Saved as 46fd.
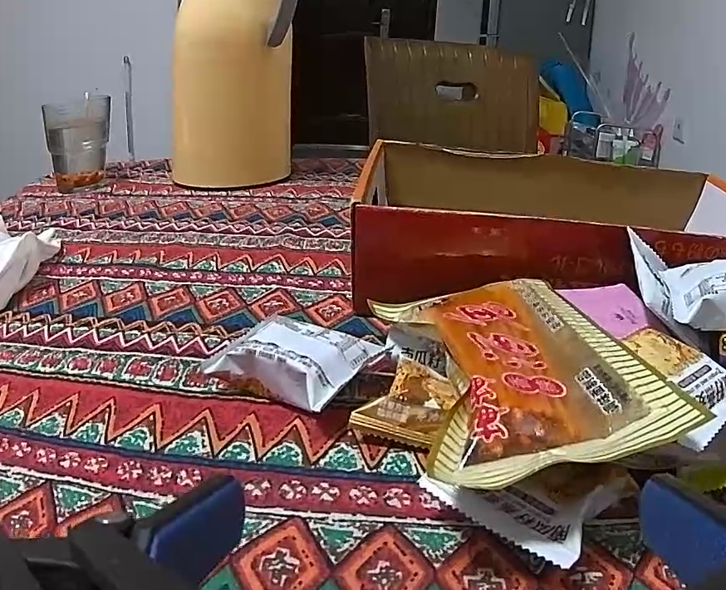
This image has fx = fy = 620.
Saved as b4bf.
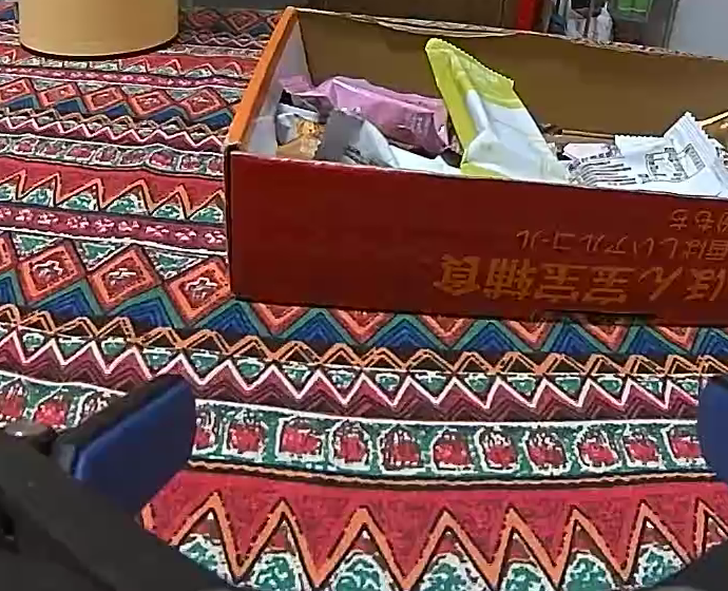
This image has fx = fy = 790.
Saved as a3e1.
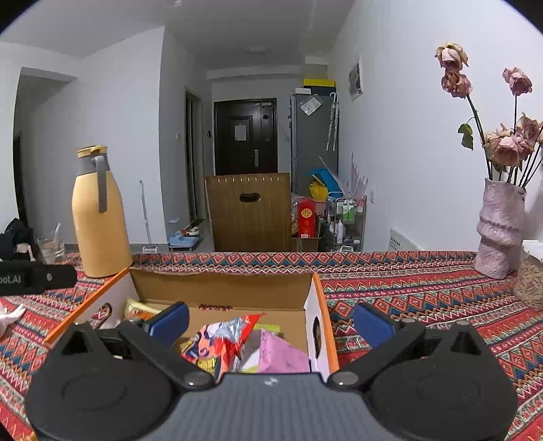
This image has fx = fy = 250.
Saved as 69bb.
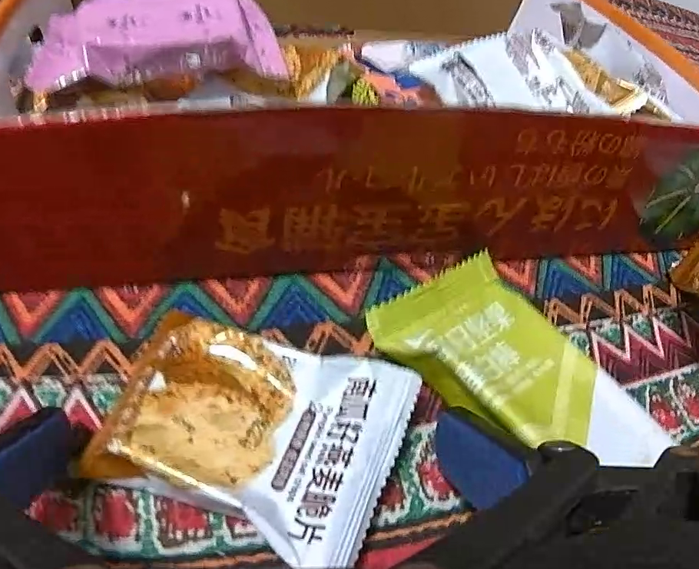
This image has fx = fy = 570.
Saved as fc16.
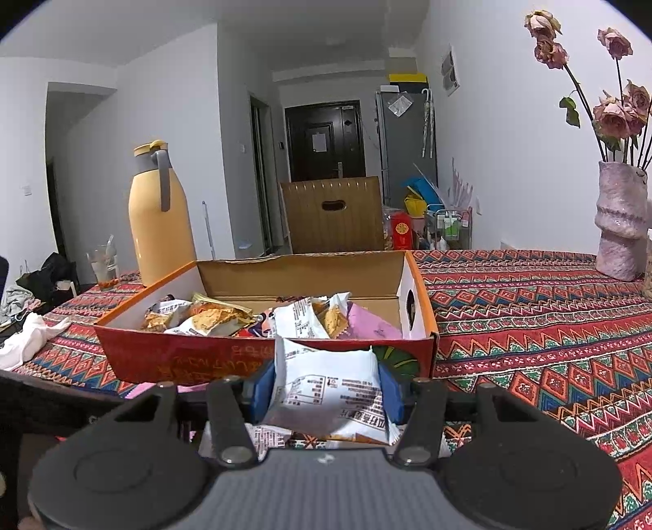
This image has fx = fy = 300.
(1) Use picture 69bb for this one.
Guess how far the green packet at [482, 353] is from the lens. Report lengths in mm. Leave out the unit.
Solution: 161
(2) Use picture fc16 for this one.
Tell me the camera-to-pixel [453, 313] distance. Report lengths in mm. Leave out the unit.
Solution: 363
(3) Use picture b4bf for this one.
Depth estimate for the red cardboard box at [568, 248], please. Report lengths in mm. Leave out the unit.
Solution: 313
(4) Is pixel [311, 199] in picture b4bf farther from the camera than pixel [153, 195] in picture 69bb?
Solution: yes
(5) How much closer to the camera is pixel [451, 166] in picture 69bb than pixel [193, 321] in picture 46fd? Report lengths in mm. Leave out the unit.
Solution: 193
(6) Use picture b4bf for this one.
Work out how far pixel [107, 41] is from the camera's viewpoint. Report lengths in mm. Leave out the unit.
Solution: 572
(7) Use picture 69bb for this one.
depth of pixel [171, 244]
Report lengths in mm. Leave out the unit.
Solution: 172
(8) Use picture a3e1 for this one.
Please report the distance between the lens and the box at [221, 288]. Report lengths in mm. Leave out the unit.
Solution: 392
